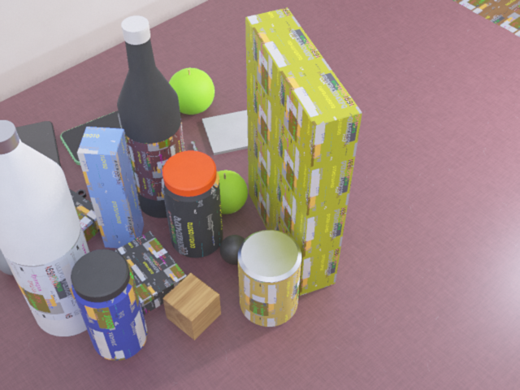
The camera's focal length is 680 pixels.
So how far away from us is the tile near [227, 132] in this picture? (Unit: centimeters)

Roughly 106.4 cm.

Checking: how far is the ball near [231, 249] from my camera right now? (Unit: centimeters)

Roughly 88.1 cm.

Which of the jar near [192, 203] or the point at [413, 121] is the shorter distance from the camera?

The jar near [192, 203].

Does the gap between the lens and the point at [266, 262] exceed 100 cm?

Nope.

How distant is the ball near [231, 249] from the tile near [227, 132]? (Unit: centimeters)

Roughly 25.0 cm.

Relative to the point at [284, 97], how far back does the point at [384, 240] sit? (Unit: centimeters)

Roughly 23.0 cm.

Which would the camera see as farther away: the point at [227, 123] or the point at [319, 247]?

The point at [227, 123].

